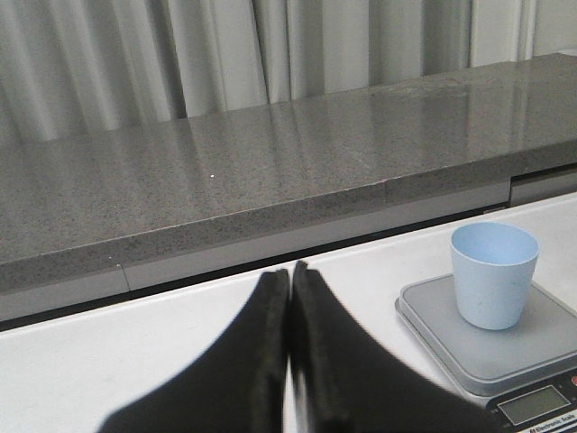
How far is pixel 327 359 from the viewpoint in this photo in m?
0.074

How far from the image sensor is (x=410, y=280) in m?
0.569

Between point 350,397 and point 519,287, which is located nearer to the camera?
point 350,397

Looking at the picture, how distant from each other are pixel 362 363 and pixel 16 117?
1.203m

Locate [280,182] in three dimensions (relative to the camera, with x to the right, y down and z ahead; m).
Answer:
(-0.013, -0.021, 0.662)

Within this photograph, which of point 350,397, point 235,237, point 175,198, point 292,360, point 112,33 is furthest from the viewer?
point 112,33

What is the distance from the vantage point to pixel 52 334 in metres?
0.554

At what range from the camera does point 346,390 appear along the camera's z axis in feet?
0.215

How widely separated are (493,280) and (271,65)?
88.9 cm

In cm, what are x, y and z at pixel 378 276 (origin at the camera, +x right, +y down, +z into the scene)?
(11.7, 10.5, 58.3)

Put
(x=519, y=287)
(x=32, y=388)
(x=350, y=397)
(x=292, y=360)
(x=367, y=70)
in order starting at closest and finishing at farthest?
(x=350, y=397) → (x=292, y=360) → (x=519, y=287) → (x=32, y=388) → (x=367, y=70)

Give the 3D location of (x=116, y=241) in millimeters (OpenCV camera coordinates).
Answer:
(-218, 57, 563)

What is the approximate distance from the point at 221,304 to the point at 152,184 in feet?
0.839

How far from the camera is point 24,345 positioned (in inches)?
21.28

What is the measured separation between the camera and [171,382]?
68 millimetres

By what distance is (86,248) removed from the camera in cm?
55.6

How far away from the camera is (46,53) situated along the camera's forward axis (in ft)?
3.333

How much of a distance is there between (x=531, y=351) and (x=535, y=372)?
19 millimetres

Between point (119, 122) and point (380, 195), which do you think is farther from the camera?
point (119, 122)

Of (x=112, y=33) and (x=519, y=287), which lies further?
(x=112, y=33)

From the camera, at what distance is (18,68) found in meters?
0.998

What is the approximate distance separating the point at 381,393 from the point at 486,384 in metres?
0.374

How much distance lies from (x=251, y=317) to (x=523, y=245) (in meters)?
0.391
